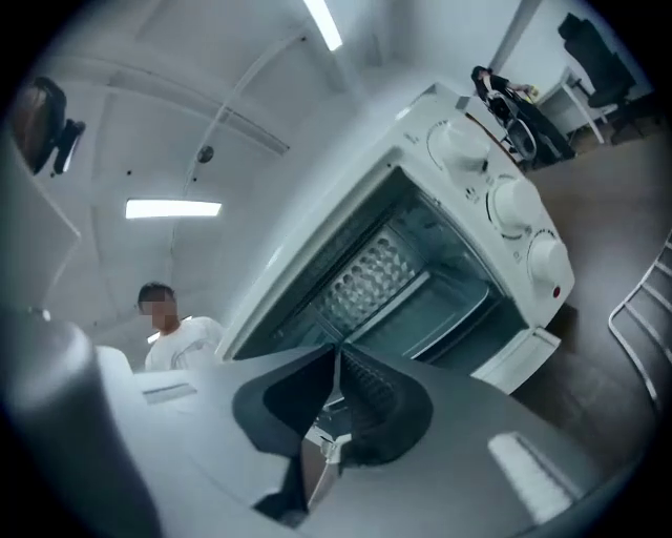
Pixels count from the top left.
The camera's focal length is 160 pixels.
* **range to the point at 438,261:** 1 ft
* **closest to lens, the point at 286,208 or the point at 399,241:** The point at 399,241
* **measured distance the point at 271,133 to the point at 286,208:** 4 ft
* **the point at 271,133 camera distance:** 7 ft
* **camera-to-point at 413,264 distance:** 1 ft
